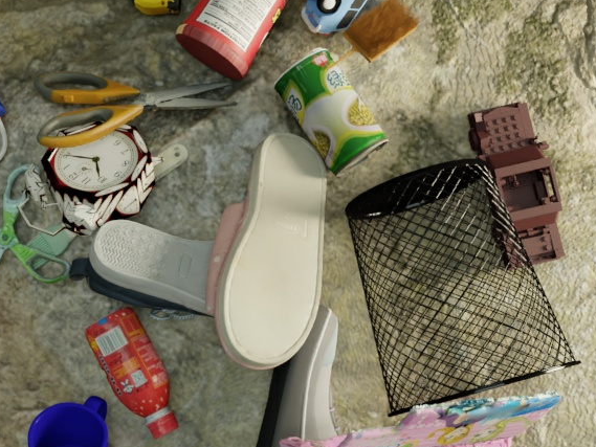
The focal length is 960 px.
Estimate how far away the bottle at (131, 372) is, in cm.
101.1
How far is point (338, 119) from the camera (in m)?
0.971
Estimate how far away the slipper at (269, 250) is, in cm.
97.0
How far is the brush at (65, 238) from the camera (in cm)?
105.0
